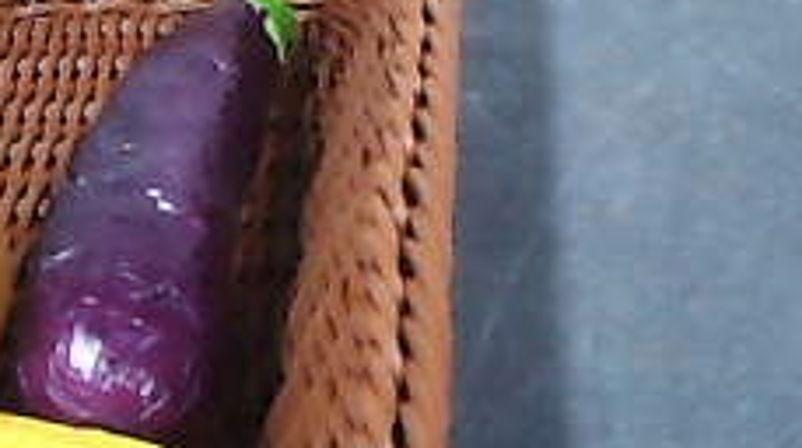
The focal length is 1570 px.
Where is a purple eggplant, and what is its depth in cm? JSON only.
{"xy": [124, 306], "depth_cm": 26.2}
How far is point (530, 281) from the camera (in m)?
0.341
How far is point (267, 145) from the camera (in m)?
0.366
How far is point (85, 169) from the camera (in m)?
0.292
